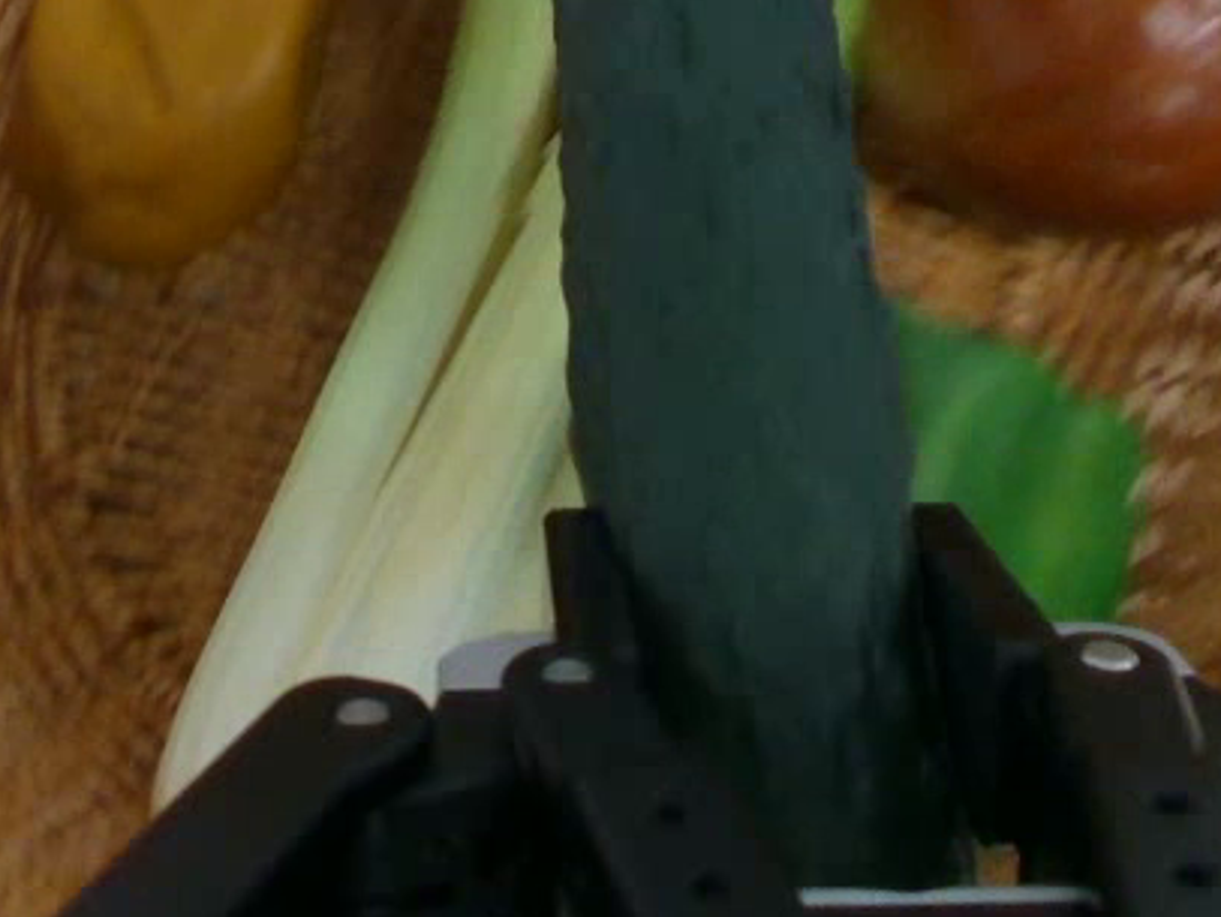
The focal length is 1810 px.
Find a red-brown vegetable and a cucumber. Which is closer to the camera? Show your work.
Red-brown vegetable: at (1129, 28), depth ≈ 28.1 cm
Cucumber: at (711, 290), depth ≈ 17.7 cm
Depths: 17.7 < 28.1
Answer: cucumber
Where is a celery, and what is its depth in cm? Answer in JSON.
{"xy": [407, 434], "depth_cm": 29.8}
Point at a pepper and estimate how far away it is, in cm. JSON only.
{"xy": [1027, 467], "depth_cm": 26.6}
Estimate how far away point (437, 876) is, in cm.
14.3
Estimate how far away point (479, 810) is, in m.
0.142
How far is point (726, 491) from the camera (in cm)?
17.2
